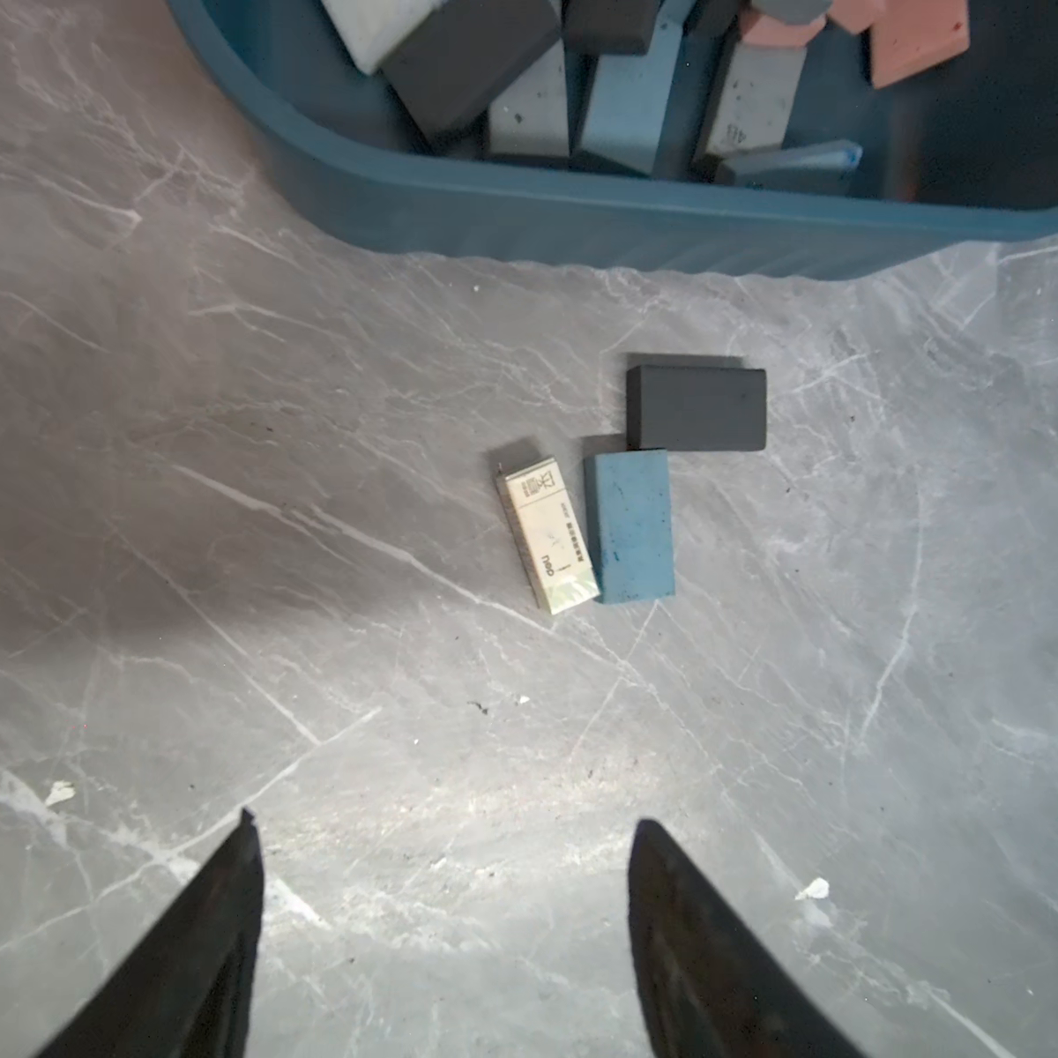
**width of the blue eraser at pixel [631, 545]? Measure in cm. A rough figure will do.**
3 cm

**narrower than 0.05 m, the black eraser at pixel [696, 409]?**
yes

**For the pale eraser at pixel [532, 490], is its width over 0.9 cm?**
yes

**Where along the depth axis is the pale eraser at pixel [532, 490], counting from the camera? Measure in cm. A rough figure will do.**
18 cm

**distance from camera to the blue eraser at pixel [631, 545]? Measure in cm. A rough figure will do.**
18 cm

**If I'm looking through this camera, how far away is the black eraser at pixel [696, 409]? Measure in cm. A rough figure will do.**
19 cm

